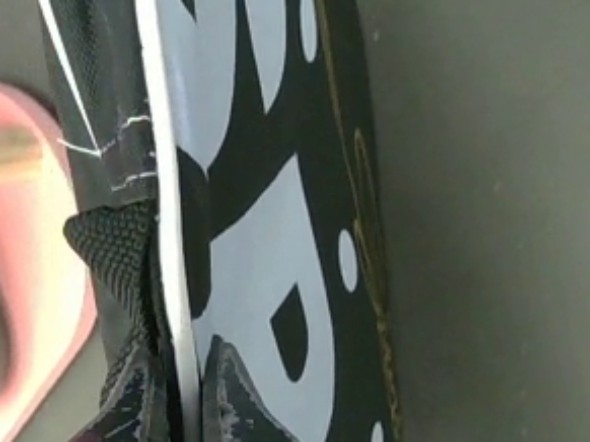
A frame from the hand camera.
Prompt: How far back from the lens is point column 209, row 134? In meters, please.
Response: About 0.154 meters.

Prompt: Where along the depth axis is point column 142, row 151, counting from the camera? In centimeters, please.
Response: Point column 142, row 151 sits about 13.7 centimeters away.

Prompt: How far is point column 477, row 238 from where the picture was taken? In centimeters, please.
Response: 32.2 centimeters or so.

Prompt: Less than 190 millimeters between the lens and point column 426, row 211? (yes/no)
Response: No

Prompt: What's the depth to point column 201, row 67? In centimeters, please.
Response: Around 15.4 centimeters.

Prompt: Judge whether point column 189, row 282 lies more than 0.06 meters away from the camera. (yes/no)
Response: Yes

